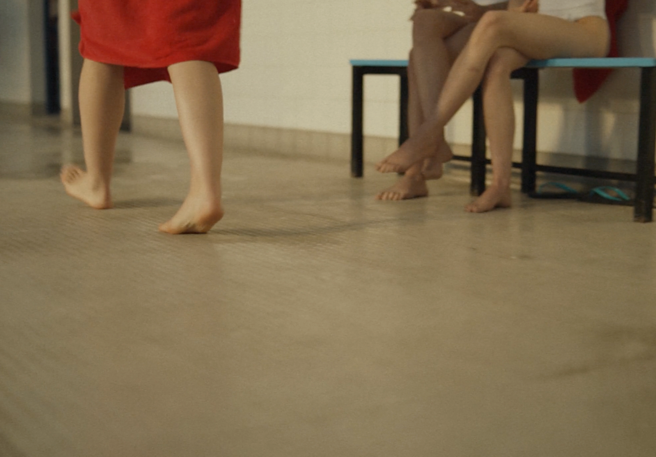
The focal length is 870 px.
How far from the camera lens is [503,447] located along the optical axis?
97 centimetres

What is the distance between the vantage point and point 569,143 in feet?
10.8

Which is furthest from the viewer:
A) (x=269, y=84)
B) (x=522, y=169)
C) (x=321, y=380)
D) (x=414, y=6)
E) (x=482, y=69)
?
(x=269, y=84)

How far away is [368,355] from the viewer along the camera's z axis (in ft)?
4.15

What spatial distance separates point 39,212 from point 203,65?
74cm

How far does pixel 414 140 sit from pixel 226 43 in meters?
0.66

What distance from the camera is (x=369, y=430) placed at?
3.30ft

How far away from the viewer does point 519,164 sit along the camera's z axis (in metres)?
3.17

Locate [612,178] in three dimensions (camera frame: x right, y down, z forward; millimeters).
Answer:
(904, -158, 2780)

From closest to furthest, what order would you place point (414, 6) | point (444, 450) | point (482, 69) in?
point (444, 450) < point (482, 69) < point (414, 6)

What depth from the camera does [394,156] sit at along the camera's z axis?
2535 mm

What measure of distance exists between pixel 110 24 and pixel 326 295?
107 centimetres

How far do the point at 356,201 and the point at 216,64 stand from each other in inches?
31.2

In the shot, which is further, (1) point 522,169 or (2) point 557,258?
(1) point 522,169

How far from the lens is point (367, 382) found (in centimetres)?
115

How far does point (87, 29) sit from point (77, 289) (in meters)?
0.96

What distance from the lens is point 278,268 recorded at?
72.0 inches

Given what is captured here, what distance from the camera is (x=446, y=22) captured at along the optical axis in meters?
2.94

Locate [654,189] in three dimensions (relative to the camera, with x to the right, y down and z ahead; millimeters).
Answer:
(1041, -126, 2780)

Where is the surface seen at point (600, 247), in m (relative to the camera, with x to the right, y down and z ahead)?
(0.66, 0.05, 2.11)

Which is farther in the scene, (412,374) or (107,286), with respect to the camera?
(107,286)

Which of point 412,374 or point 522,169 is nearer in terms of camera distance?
point 412,374

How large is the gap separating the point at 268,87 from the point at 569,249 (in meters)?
3.16
